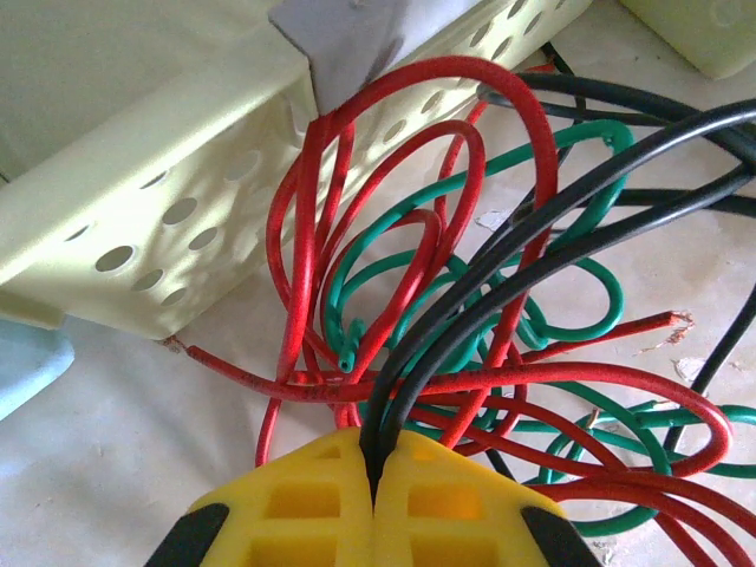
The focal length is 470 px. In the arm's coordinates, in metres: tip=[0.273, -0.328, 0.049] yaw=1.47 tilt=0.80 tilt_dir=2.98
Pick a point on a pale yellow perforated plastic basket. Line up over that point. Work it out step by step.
Pale yellow perforated plastic basket: at (132, 229)
Spot straight below the gripper: (366, 456)
Gap right in the image ≈ -0.044 m
Gap up in the image ≈ 0.038 m
Image right, in the arm's axes = (cos(yaw), sin(yaw)) = (cos(1.47), sin(1.47)) = (0.101, 0.995)
Image up, in the arm's axes = (-sin(yaw), cos(yaw)) = (-0.995, 0.101)
Move = gap right × image right + gap up × image up = -0.044 × (0.101, 0.995) + 0.038 × (-0.995, 0.101) = (-0.042, -0.040) m
Target = tip + move = (0.273, -0.328) + (-0.042, -0.040) = (0.231, -0.368) m
Length of the move = √((-0.042)² + (-0.040)²) = 0.058 m
Lined up before moving (within 0.02 m)? 0.058 ≥ 0.02, so no
